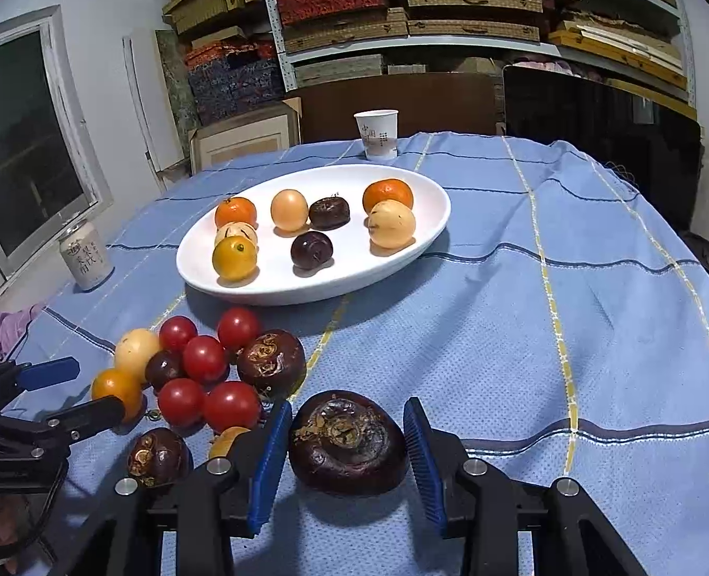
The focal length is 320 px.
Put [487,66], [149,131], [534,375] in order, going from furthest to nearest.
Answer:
[149,131]
[487,66]
[534,375]

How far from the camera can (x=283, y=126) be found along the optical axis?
1.301 m

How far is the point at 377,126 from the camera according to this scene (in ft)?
1.575

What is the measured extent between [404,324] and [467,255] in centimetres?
9.7

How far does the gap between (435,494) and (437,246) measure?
0.234 meters

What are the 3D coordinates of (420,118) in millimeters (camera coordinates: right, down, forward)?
(269, -709, 1186)

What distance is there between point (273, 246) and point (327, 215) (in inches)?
2.33

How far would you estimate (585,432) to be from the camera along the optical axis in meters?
0.114

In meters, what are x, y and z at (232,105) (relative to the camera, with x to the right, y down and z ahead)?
(-0.632, -0.987, 1.421)

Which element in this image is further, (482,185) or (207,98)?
(207,98)

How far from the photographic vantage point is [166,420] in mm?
151

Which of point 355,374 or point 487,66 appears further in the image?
point 487,66

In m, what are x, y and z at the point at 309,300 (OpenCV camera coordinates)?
(-0.029, 0.008, 0.209)

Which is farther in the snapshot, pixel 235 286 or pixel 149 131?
pixel 149 131

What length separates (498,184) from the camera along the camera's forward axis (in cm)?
38.6

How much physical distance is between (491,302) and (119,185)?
1.612 metres

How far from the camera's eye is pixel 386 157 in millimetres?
518

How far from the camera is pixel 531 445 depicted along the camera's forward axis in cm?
12.2

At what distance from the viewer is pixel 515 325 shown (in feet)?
0.615

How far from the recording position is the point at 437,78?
1.077 m

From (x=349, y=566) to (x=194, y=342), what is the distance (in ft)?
0.516

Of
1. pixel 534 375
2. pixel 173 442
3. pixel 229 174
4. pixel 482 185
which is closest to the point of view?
pixel 173 442

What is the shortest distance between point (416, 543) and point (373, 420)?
0.197 feet
